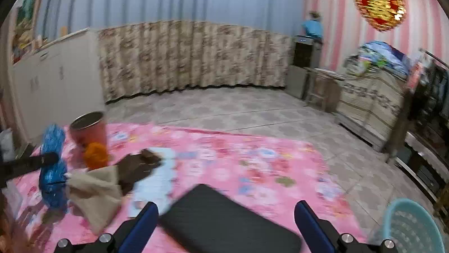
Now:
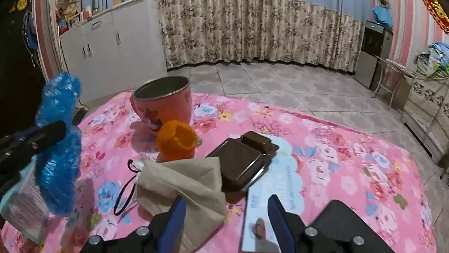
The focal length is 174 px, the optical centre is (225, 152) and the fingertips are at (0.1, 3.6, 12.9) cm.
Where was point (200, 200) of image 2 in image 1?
[104, 191]
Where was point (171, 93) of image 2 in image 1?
[93, 124]
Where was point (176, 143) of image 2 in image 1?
[94, 158]
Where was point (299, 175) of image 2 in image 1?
[176, 170]
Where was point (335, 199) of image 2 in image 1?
[200, 183]
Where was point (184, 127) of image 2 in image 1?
[100, 147]
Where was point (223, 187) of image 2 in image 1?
[120, 182]
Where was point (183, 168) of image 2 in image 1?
[96, 173]
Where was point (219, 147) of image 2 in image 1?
[121, 159]
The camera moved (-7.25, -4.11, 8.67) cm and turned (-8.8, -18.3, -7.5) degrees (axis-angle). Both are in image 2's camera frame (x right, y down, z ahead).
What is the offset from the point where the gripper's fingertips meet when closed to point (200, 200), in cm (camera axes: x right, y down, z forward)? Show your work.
Match in image 1: (104, 191)
Lens distortion: large, but it has little effect on this depth
Corrected for the turn = (104, 191) rotated by (8.8, 18.3, 7.5) degrees = (173, 150)
Parallax in y = 150 - 200 = -50 px
Pixels from centre = 150 - 152 = -2 px
Depth = (focal length * move down - pixels from centre * move ahead) / parallax = (174 * (-4.11) - (-2) * 8.67) / (-50) = (-715.14 - (-17.34)) / (-50) = -697.8 / (-50) = 14.0 cm
Right of the camera: about -2.1 cm
Down from the camera: about 4.0 cm
From the fingertips = (right, down, depth) - fingertips = (-2.1, 4.0, 14.0) - (0.1, 3.6, 12.9) = (-2.2, 0.4, 1.1) cm
Would closing now pinch that exact spot? maybe
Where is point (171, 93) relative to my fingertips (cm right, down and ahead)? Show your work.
Match in image 1: (93, 124)
Lens distortion: too large to triangulate
Estimated depth: about 18.0 cm
Right of the camera: about -6.1 cm
Down from the camera: about -6.5 cm
From the fingertips = (right, down, depth) - fingertips = (-6.1, -6.5, 18.0) - (0.1, 3.6, 12.9) = (-6.2, -10.1, 5.1) cm
Would closing now pinch that exact spot? no
